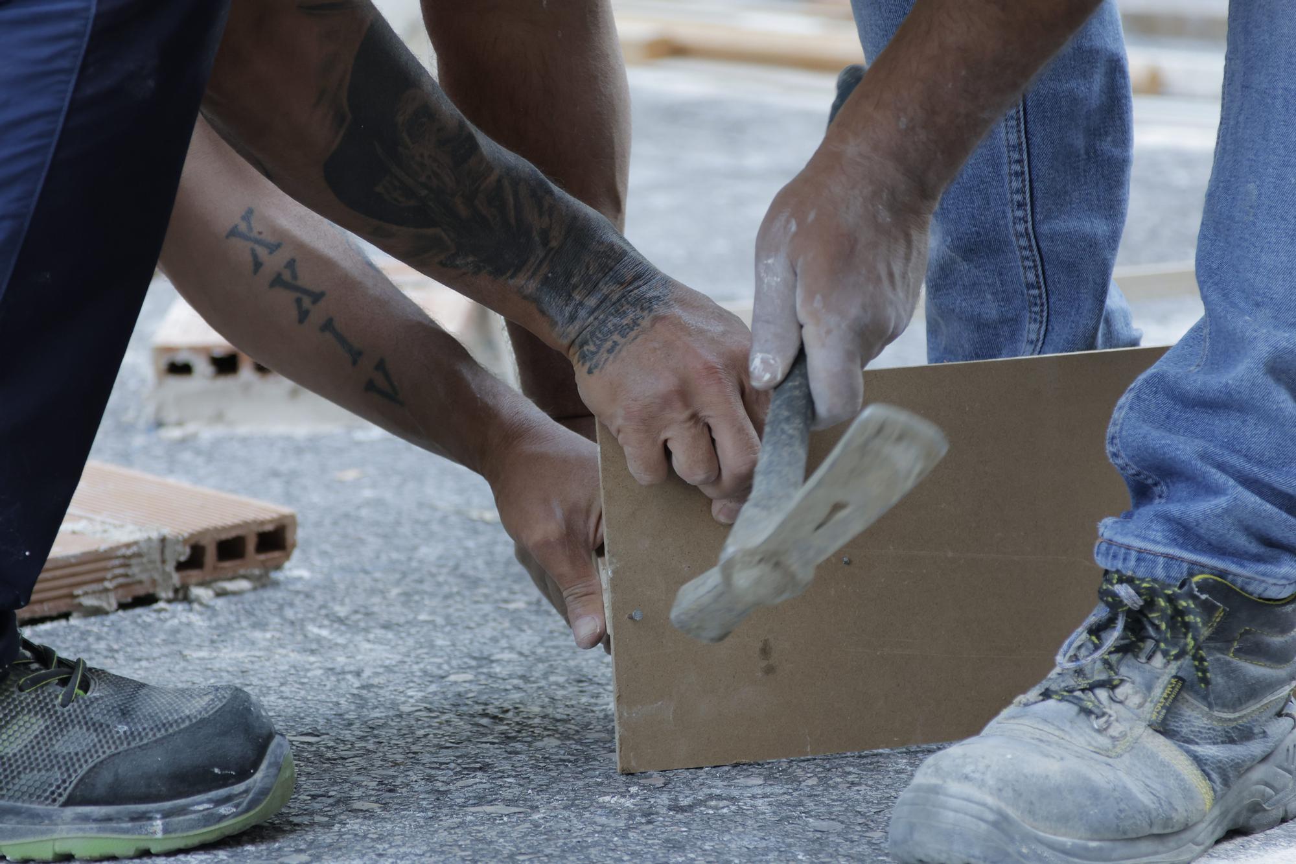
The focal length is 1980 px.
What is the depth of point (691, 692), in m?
1.258
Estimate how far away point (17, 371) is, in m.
1.089
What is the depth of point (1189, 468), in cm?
112.4
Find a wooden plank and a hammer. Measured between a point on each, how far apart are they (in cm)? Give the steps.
Wooden plank: at (888, 585), depth ≈ 127.0 cm
Hammer: at (807, 507), depth ≈ 105.5 cm
Offset in the image plane ≈ 9.0 cm
Depth offset = 127.0 - 105.5 = 21.5 cm
Distance = √(offset in the image plane² + depth offset²) = √(9.0² + 21.5²) = 23.3 cm
